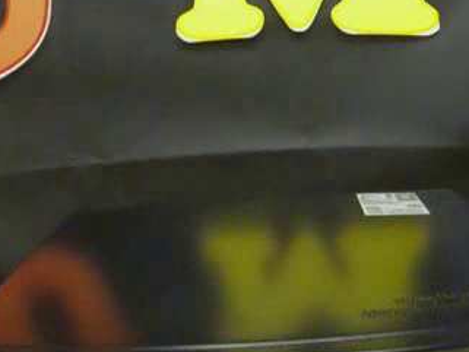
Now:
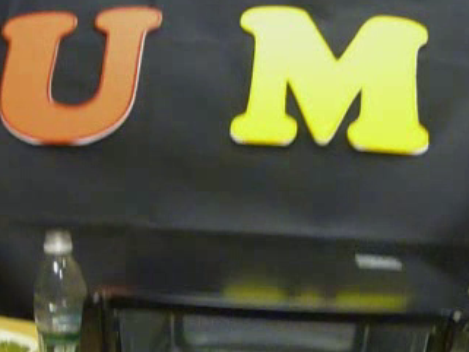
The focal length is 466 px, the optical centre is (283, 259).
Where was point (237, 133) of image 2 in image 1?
[186, 32]
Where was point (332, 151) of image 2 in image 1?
[314, 39]
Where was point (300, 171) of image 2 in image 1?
[276, 71]
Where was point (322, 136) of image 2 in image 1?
[298, 22]
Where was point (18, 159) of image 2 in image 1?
out of view
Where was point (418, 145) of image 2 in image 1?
[426, 26]
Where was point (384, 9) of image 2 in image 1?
out of view
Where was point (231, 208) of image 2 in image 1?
[191, 129]
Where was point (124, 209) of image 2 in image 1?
[61, 150]
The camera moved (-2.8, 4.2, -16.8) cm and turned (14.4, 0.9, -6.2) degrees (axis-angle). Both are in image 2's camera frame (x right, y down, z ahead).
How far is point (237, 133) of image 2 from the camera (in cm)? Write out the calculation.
In image 1: (186, 32)
Lens distortion: too large to triangulate
Estimated depth ~ 74.8 cm
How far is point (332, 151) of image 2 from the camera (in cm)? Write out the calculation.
In image 1: (314, 39)
Lens distortion: too large to triangulate
Estimated depth ~ 76.1 cm
